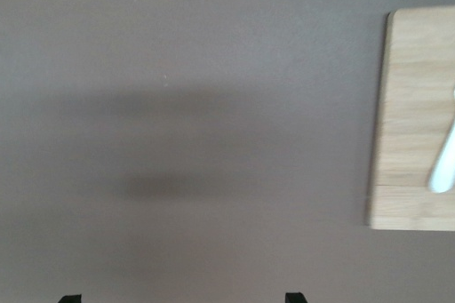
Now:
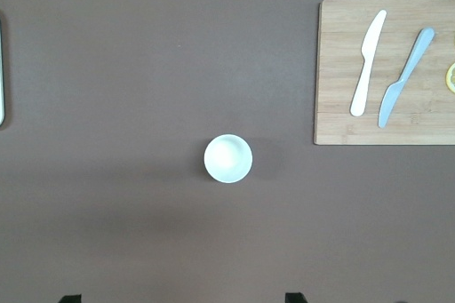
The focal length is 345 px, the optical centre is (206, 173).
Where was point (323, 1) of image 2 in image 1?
[396, 12]
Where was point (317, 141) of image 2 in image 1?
[373, 225]
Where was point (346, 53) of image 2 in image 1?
[428, 96]
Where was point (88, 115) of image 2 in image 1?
[43, 182]
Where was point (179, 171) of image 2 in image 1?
[173, 258]
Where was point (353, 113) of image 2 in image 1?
[433, 187]
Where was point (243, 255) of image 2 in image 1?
out of view
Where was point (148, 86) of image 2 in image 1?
[124, 144]
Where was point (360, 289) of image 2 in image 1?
out of view
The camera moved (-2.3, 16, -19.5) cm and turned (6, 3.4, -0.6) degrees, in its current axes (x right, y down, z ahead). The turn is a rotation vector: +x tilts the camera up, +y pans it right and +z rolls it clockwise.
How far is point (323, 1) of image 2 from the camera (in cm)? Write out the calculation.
Match in image 1: (396, 12)
Lens distortion: small
Without the rotation = (396, 12) rotated by (-6, -3.4, 0.6) degrees = (365, 60)
Disparity in y = 60 - 1 = 59 px
Pixels from centre = 60 - 173 = -113 px
Depth = (focal length * move down - pixels from centre * move ahead) / disparity = (345 * 16 - (-113) * (-19.5)) / 59 = (5520 - 2203.5) / 59 = 3316.5 / 59 = 56.2 cm
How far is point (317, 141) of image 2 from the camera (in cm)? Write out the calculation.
Match in image 1: (373, 225)
Lens distortion: small
Without the rotation = (373, 225) rotated by (-6, -3.4, 0.6) degrees = (351, 262)
Disparity in y = 262 - 141 = 121 px
Pixels from centre = 262 - 173 = 89 px
Depth = (focal length * move down - pixels from centre * move ahead) / disparity = (345 * 16 - 89 * (-19.5)) / 121 = (5520 - (-1735.5)) / 121 = 7255.5 / 121 = 60.0 cm
